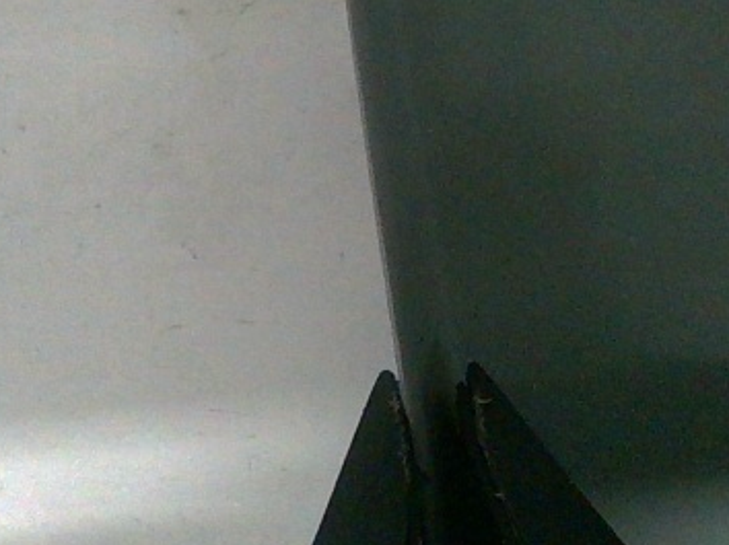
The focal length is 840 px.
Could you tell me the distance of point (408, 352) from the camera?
10.5 cm

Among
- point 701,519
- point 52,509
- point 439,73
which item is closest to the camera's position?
point 701,519

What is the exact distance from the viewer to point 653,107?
125 mm

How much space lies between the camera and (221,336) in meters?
0.196

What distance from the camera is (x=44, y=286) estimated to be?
0.662ft

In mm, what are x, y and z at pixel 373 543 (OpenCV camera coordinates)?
(1, 23, 72)

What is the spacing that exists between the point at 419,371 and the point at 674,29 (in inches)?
2.89

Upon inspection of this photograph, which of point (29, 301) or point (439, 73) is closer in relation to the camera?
point (439, 73)

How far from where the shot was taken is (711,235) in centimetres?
11.5

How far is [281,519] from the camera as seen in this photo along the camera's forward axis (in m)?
0.176

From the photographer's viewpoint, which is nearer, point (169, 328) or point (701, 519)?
point (701, 519)

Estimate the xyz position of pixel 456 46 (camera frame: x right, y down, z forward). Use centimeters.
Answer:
(1.4, -3.7, 13.1)

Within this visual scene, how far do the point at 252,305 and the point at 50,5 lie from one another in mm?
125

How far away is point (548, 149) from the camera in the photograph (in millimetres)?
122

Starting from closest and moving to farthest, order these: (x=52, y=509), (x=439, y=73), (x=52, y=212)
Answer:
1. (x=439, y=73)
2. (x=52, y=509)
3. (x=52, y=212)

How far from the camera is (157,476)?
180 mm

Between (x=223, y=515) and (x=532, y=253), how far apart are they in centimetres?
9.8

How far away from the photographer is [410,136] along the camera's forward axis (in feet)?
0.403

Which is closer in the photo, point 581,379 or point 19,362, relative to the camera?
point 581,379

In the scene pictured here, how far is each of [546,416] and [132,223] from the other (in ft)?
0.451

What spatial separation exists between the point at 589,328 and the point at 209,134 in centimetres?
14.4

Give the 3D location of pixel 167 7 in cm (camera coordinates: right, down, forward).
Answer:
(-6.1, -8.3, 24.9)
